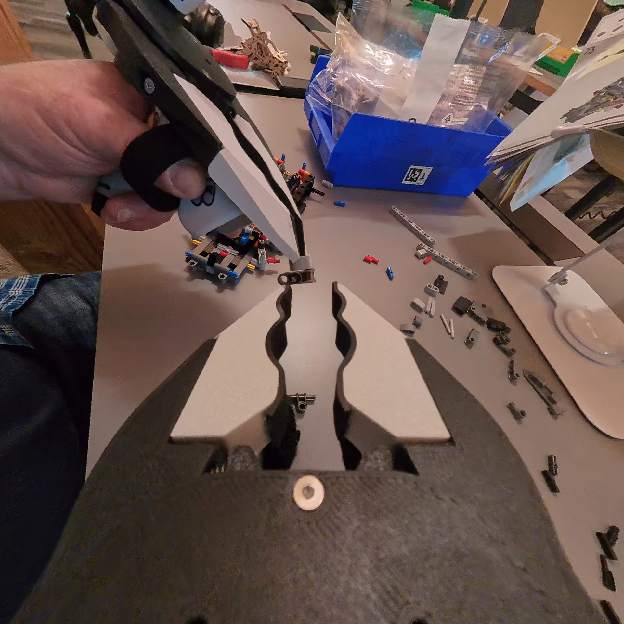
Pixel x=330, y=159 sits 37 centimeters from the camera.
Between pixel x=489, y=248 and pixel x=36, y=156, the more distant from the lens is pixel x=489, y=248.
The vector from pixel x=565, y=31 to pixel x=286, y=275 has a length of 227 centimeters.
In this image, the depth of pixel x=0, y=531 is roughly 14 centimeters.
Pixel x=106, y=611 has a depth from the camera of 4 centimeters.
